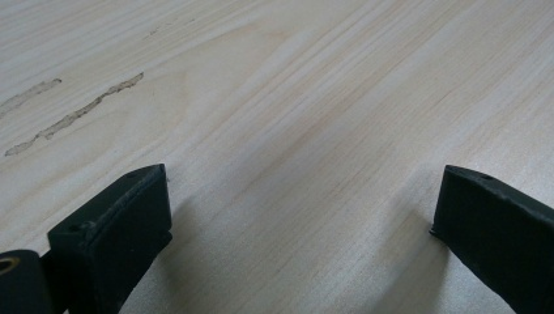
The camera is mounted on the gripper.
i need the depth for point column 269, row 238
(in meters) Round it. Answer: 0.10
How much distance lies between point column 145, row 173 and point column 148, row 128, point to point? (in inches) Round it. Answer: 2
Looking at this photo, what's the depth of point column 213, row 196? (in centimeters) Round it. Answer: 11
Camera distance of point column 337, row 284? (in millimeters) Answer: 95
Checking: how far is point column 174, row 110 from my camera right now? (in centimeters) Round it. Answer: 13
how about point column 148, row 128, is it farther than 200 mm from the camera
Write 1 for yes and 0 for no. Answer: 0
